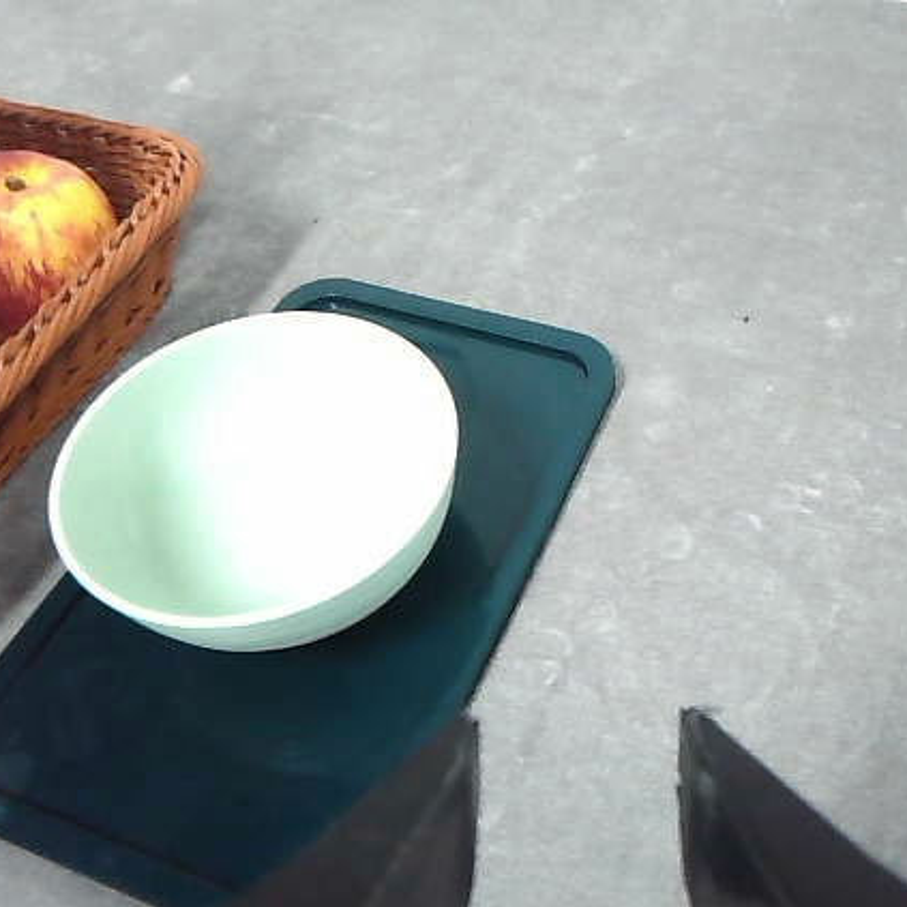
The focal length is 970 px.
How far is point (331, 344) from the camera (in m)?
0.36
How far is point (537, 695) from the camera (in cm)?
33.6
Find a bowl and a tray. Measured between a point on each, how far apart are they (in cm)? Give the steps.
Bowl: at (249, 492), depth ≈ 37.1 cm
Tray: at (164, 766), depth ≈ 32.4 cm
Gap across the image ≈ 9.3 cm
Depth gap = 37.1 - 32.4 = 4.7 cm
Straight-line distance = sqrt(gap across the image^2 + depth gap^2) = sqrt(9.3^2 + 4.7^2) = 10.4 cm
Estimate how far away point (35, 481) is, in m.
0.41
